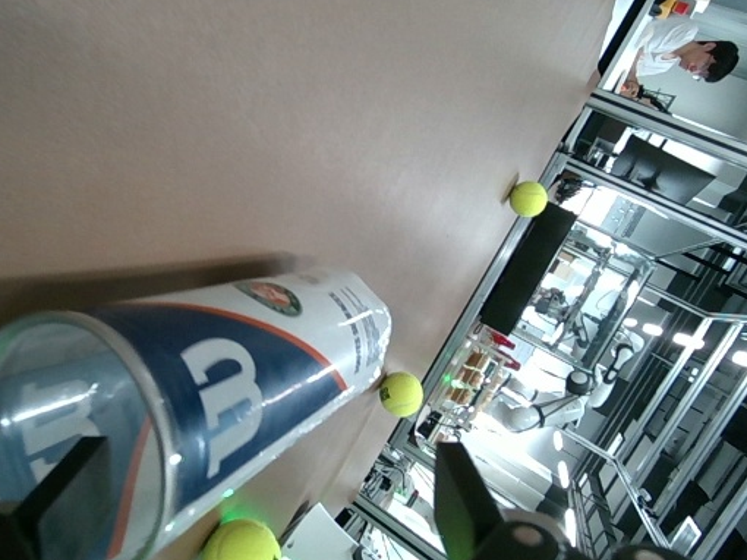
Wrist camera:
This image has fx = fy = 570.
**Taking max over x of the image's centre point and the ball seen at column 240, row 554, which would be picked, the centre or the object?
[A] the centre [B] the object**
A

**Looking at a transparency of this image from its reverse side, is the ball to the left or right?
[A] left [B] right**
B

